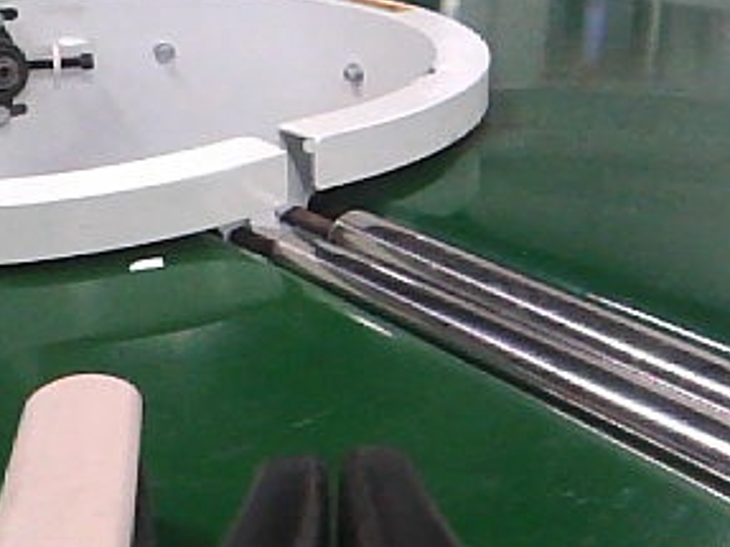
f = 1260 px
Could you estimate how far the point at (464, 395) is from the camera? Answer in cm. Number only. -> 51.4
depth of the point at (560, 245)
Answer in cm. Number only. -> 67.1
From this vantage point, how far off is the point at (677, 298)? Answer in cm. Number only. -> 60.9
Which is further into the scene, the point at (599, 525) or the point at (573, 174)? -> point at (573, 174)
